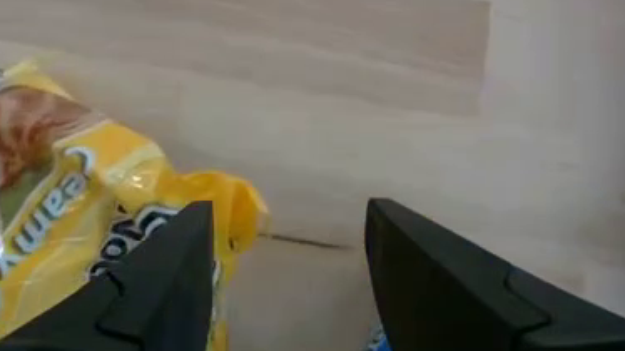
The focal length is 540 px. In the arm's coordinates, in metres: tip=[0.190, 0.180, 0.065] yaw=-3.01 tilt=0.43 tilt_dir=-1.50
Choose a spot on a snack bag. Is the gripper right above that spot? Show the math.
Snack bag: pixel (49, 188)
Going straight down, the gripper lands at: (275, 204)
Gap right in the image: about -0.061 m
Gap up in the image: about 0.007 m
Image right, in the arm's axes = (cos(yaw), sin(yaw)) = (cos(-3.01), sin(-3.01)) = (-0.991, -0.131)
Image up, in the arm's axes = (-sin(yaw), cos(yaw)) = (0.131, -0.991)
Move = gap right * image right + gap up * image up = -0.061 * (-0.991, -0.131) + 0.007 * (0.131, -0.991) = (0.061, 0.001) m
Goal = tip + move = (0.190, 0.180) + (0.061, 0.001) = (0.251, 0.181) m
Length of the move = sqrt(0.061^2 + 0.001^2) = 0.061 m
Lined up (within 0.02 m)? 0.061 >= 0.02, so no
